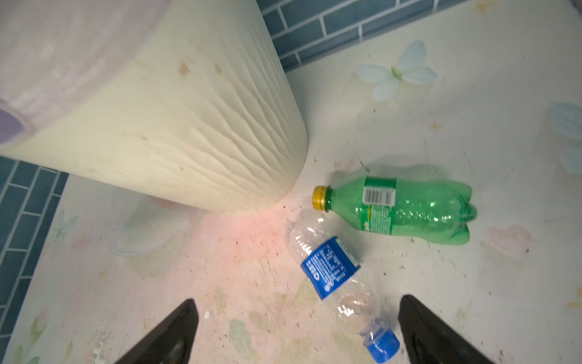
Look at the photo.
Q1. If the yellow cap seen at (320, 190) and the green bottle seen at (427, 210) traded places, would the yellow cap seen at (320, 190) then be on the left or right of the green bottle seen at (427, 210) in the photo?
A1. Right.

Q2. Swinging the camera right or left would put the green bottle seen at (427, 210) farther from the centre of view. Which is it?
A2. Left.

